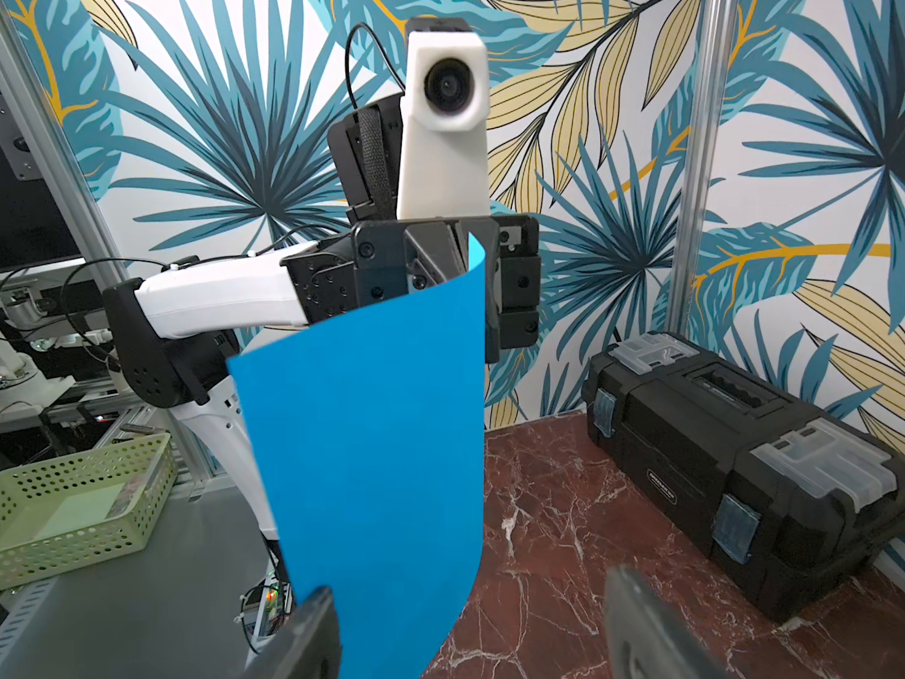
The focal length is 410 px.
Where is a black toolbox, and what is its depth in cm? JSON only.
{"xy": [742, 463], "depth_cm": 50.7}
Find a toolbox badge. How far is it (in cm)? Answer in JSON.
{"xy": [664, 491], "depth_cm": 63.9}
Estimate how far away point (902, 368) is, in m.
0.526
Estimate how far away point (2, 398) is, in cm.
103.6
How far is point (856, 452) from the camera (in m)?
0.493
